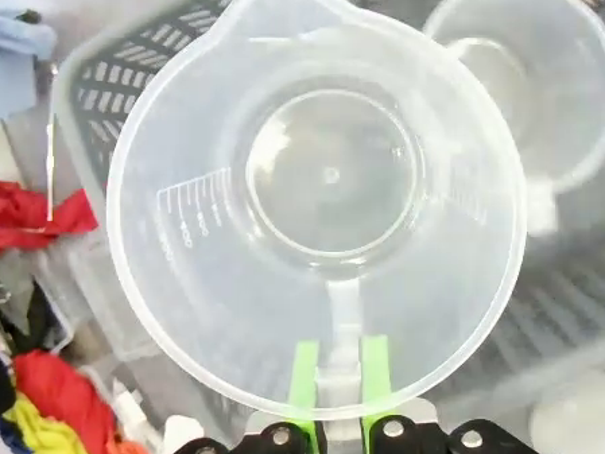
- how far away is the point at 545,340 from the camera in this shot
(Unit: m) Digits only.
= 0.222
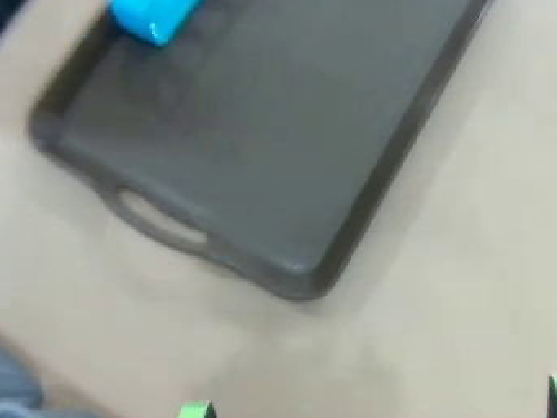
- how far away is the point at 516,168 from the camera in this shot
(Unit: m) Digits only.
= 0.480
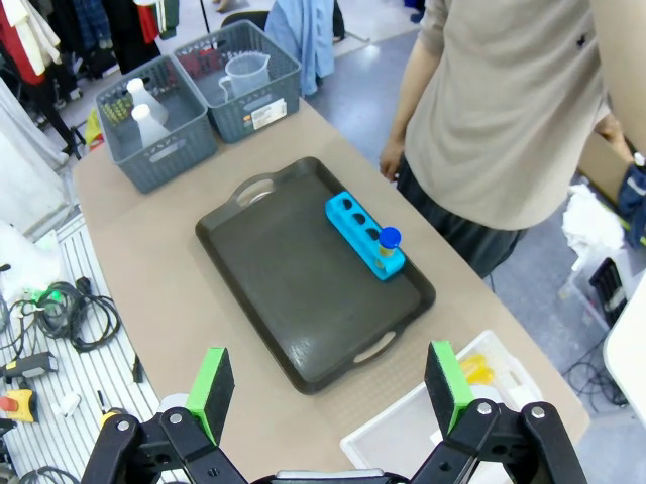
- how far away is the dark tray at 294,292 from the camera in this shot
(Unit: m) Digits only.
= 0.638
